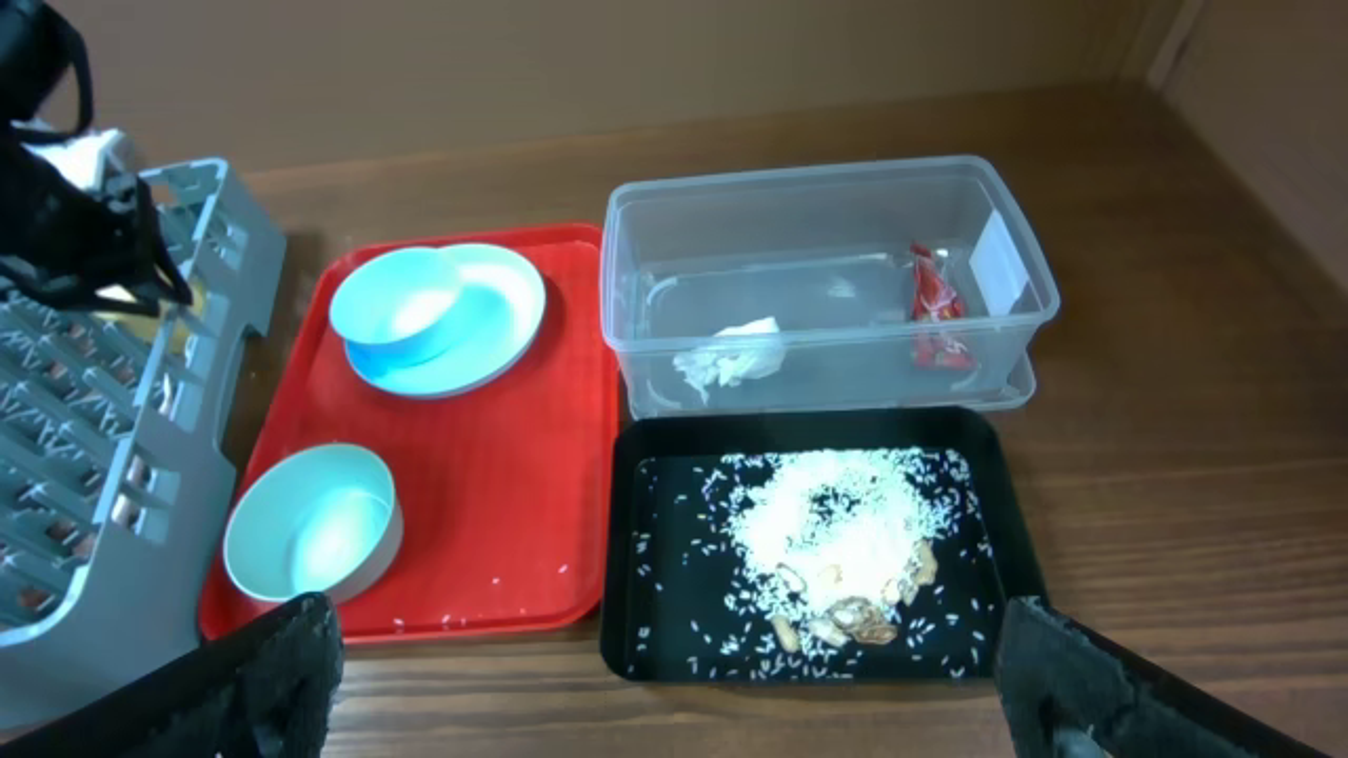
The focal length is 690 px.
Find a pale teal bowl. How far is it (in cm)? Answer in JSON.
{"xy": [316, 523], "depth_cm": 50.7}
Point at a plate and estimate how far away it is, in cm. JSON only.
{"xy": [502, 295], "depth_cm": 62.6}
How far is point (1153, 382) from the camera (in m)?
0.521
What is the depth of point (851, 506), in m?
0.477
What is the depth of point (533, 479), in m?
0.521
